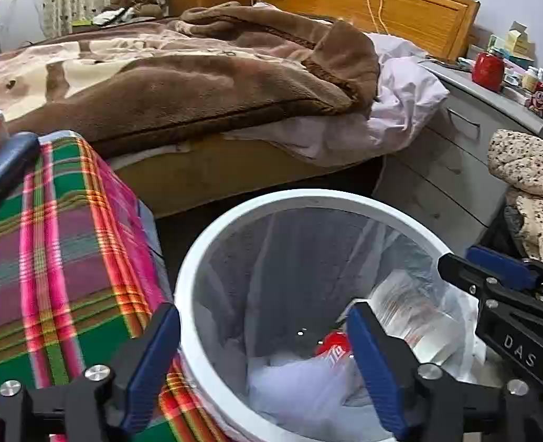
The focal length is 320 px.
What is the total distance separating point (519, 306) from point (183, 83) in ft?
2.088

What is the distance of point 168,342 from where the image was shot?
0.331 ft

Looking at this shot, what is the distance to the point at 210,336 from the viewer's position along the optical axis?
23.7cm

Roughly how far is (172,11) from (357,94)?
7.084 ft

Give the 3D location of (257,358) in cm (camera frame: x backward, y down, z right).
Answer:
(-33.2, 15.1, -1.5)

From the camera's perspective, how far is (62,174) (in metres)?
0.290

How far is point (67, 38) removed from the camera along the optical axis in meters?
1.259

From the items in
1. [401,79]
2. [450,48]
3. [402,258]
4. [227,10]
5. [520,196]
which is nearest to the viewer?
[402,258]

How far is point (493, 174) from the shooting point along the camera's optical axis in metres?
0.528

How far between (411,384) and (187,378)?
0.469ft

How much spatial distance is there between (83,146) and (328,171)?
24.90 inches

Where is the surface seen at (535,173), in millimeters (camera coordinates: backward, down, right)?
(-421, -84, 464)

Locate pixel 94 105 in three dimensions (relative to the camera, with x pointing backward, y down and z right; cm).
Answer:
(-51.0, -21.6, -32.9)

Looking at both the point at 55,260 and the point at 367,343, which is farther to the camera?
the point at 55,260

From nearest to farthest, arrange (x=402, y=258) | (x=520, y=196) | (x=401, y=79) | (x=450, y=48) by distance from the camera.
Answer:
1. (x=402, y=258)
2. (x=520, y=196)
3. (x=401, y=79)
4. (x=450, y=48)

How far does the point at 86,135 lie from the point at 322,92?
48.4cm

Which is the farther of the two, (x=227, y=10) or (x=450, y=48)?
(x=227, y=10)

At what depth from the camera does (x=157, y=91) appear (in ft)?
1.835

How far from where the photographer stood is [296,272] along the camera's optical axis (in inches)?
13.36

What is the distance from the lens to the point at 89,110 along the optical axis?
50.3 centimetres

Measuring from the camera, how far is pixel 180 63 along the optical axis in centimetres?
64.9

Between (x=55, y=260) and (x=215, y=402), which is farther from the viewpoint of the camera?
(x=55, y=260)

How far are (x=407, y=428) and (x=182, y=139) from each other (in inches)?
24.05
